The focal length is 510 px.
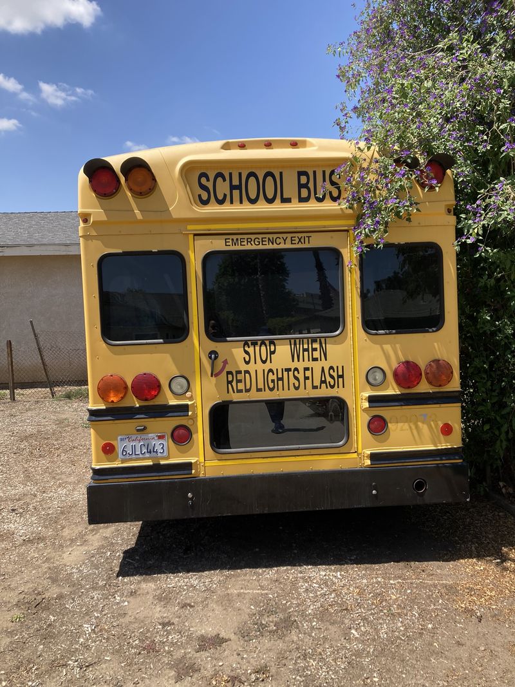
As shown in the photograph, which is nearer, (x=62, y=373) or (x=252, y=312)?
(x=252, y=312)

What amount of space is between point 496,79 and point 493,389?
7.69 feet

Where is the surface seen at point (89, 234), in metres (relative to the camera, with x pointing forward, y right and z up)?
(3.40, -1.12, 0.73)

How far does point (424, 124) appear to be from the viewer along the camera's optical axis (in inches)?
138

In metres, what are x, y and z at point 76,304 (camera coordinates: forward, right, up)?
(13.19, -4.69, 1.02)

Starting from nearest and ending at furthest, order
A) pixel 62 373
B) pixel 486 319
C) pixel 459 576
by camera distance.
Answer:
pixel 459 576, pixel 486 319, pixel 62 373

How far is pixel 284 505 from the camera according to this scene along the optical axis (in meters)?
3.48

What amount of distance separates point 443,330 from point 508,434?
1.33 m

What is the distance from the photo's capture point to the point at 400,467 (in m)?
3.49

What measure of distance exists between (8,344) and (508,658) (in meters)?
10.6

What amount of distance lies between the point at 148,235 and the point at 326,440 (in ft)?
6.09

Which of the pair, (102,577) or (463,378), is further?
(463,378)

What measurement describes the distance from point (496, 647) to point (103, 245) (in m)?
3.28

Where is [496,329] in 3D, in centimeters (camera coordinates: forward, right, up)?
(399, 187, 11)

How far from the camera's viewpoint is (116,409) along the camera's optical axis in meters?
3.40

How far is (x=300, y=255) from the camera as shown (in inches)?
138

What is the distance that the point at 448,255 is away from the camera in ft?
11.6

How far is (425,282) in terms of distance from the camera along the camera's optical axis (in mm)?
3537

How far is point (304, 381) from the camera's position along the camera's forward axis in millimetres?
3484

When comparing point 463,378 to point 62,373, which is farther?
point 62,373

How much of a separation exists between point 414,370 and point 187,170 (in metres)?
2.06

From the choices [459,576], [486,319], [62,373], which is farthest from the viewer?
[62,373]

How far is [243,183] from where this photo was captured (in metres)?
3.47
